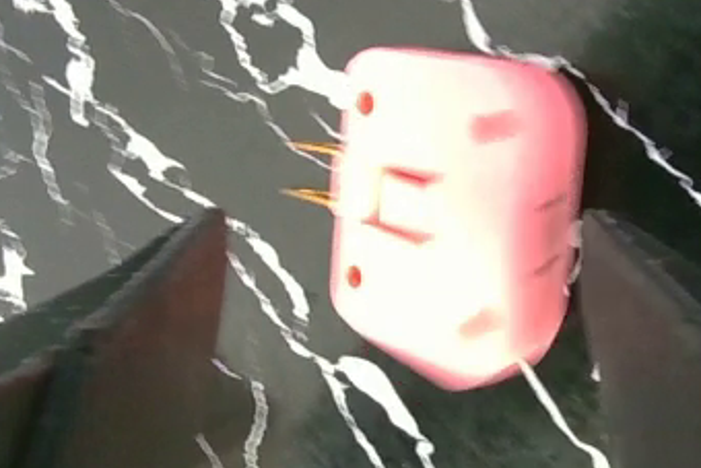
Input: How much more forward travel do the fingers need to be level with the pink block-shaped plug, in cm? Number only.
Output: 1.1
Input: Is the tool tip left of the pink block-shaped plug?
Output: yes
